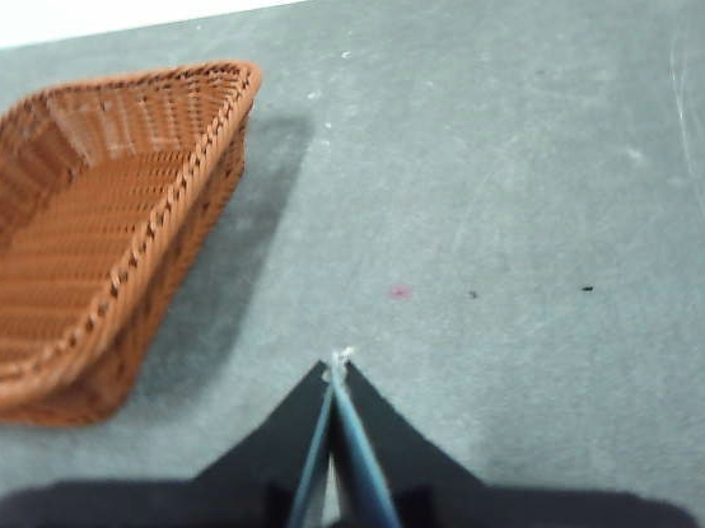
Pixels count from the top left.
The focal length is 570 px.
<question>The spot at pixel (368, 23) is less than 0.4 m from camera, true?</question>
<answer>No.</answer>
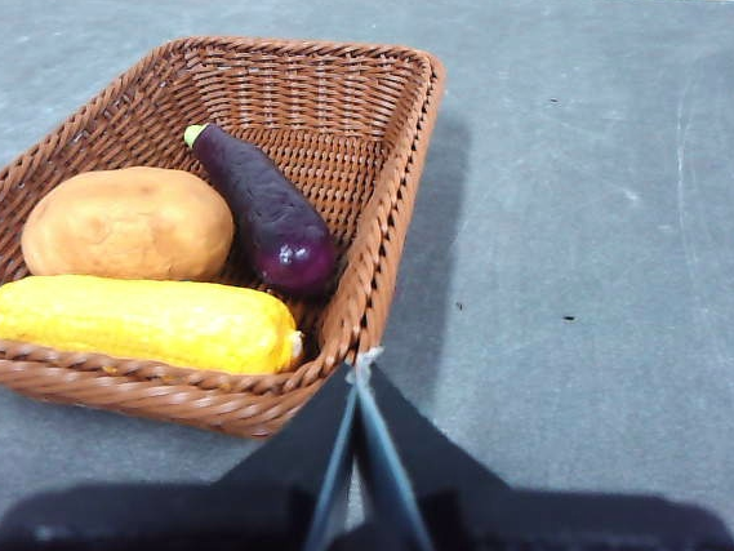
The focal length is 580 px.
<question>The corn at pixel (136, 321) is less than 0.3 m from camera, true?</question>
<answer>Yes.</answer>
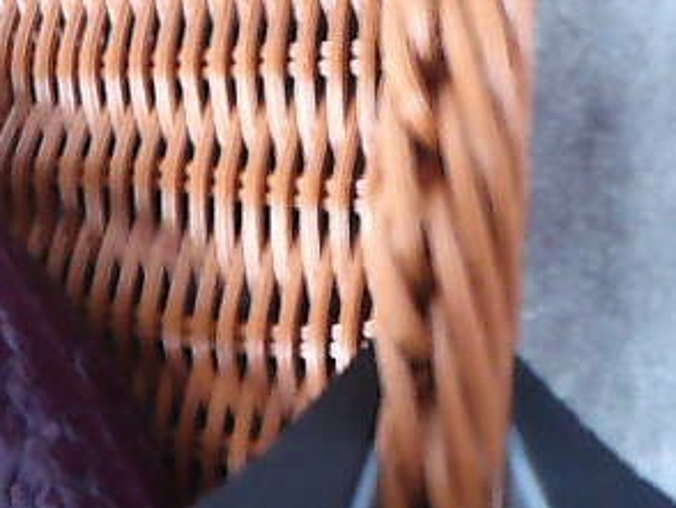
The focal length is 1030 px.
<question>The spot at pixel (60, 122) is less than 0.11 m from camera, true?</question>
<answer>No.</answer>
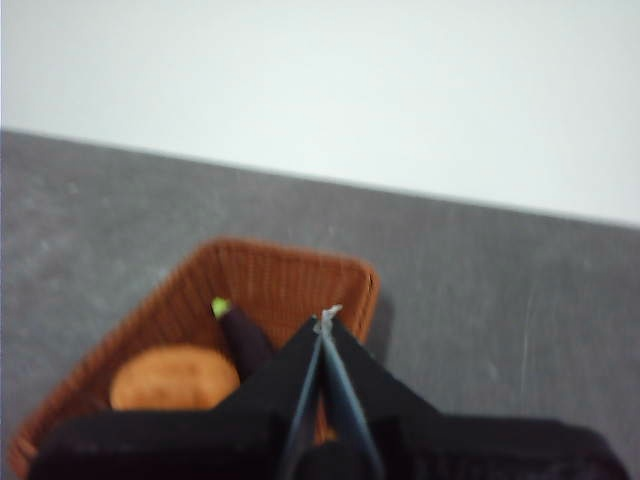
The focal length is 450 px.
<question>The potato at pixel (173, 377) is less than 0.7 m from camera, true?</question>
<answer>Yes.</answer>
